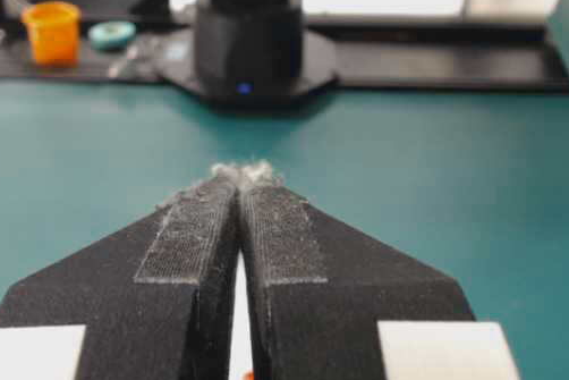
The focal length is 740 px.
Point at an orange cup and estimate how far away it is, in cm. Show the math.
Pixel: (51, 22)
Edge pixels: (28, 33), (78, 33)
Size in pixels = 78 − 28 = 50 px
True size ≈ 5.6 cm
Depth = focal length × true size / size in pixels = 740 × 5.6 / 50 = 82.9 cm
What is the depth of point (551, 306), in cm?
54.1
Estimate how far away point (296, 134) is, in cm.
74.0
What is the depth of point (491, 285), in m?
0.560
